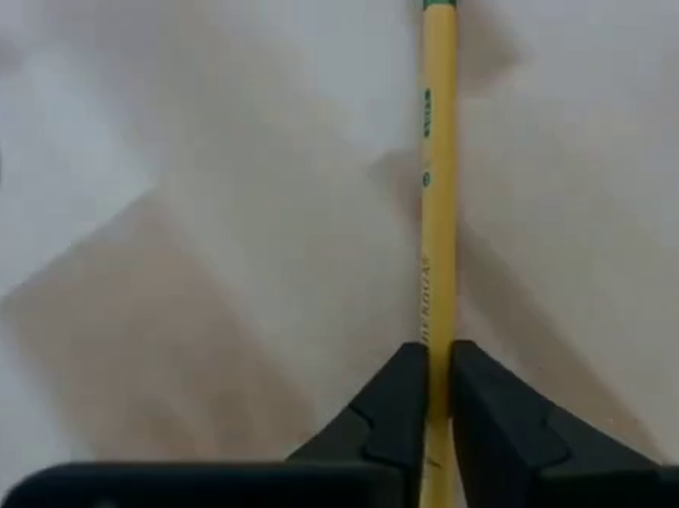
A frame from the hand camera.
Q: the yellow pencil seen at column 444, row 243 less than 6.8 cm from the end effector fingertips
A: Yes
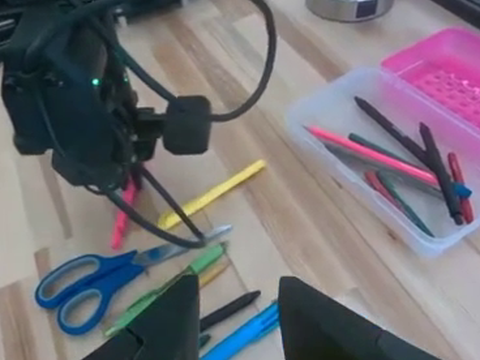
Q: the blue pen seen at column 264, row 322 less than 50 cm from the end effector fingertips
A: Yes
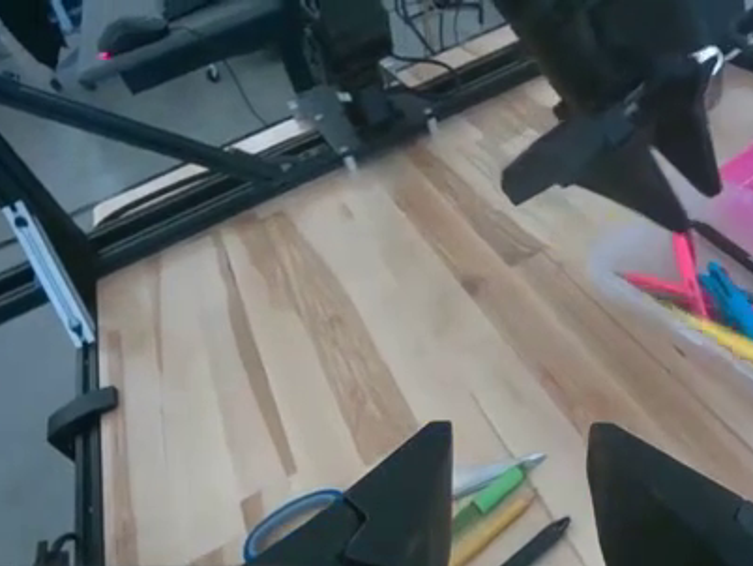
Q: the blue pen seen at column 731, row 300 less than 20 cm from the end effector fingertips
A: No
